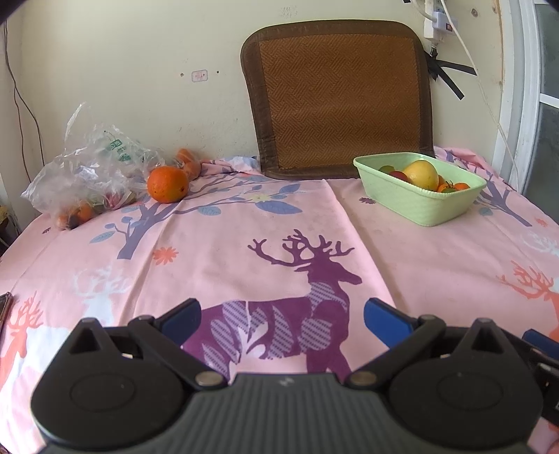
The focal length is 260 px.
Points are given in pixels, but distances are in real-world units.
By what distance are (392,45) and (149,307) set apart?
0.596 m

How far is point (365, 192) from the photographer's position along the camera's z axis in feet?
1.254

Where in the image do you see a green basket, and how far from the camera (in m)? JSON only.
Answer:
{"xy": [416, 206], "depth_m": 0.288}

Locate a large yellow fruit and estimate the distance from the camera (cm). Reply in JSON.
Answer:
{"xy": [421, 174], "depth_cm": 31.1}

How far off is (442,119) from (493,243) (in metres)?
0.383

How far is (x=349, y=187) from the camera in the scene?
1.333 feet

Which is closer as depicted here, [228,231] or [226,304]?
[226,304]

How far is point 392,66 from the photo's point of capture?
41.1 centimetres

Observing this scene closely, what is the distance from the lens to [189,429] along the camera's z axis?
0.040 meters

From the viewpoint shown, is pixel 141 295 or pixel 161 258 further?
pixel 161 258

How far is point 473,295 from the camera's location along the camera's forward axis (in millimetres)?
197

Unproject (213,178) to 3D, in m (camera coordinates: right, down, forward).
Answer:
(-0.146, -0.125, 0.502)

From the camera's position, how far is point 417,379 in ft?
0.177

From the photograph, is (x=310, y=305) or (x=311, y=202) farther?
(x=311, y=202)

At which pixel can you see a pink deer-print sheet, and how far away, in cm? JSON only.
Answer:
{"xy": [217, 251], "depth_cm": 27.6}

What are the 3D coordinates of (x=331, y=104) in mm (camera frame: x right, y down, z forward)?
(91, -271, 466)

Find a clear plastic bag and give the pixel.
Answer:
(87,171)

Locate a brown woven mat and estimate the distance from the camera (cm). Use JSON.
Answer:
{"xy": [341, 98], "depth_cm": 45.8}

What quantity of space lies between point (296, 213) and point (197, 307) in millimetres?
229

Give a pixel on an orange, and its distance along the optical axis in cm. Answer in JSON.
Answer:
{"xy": [167, 184], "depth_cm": 37.2}

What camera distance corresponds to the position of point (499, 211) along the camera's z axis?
12.87 inches

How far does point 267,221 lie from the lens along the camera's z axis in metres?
0.325

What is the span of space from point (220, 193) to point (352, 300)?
294 millimetres
